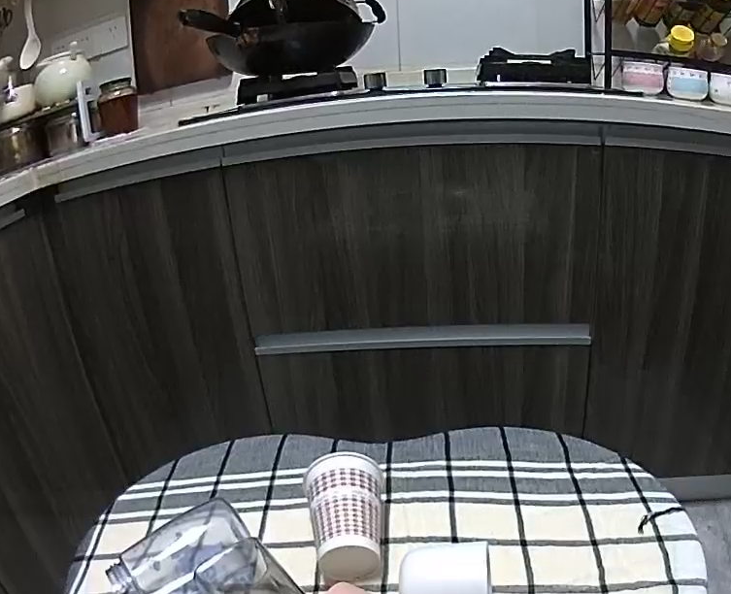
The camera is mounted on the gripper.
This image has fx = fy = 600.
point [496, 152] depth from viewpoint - 89 cm
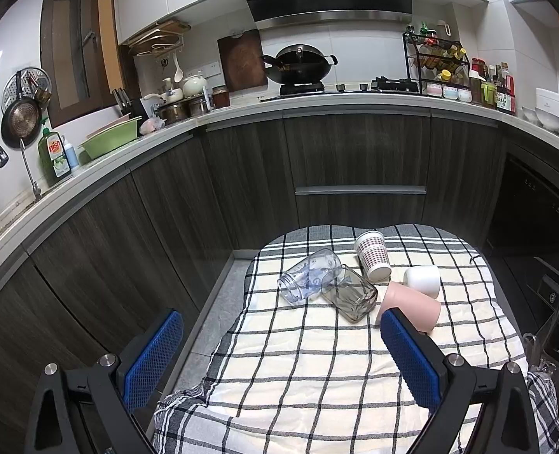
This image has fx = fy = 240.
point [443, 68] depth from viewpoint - 87 cm
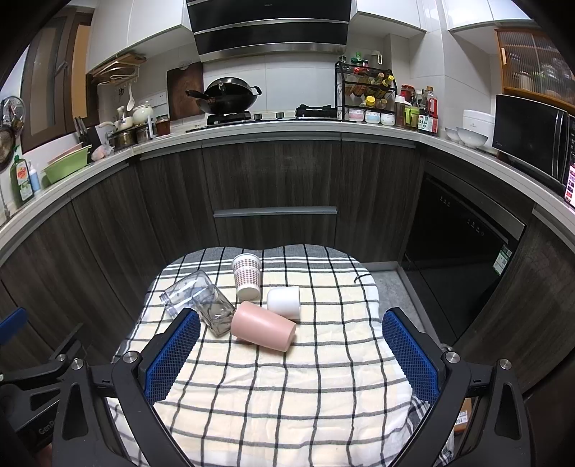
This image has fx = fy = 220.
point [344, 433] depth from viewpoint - 25 cm
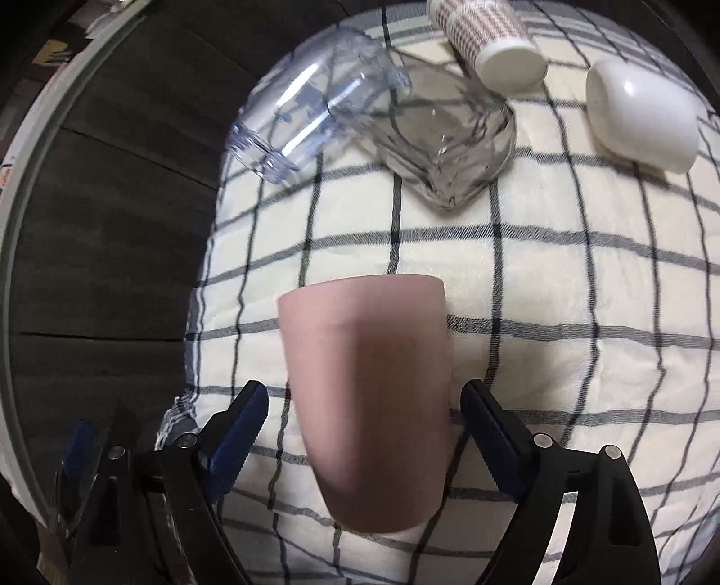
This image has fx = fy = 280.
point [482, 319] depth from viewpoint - 14 cm
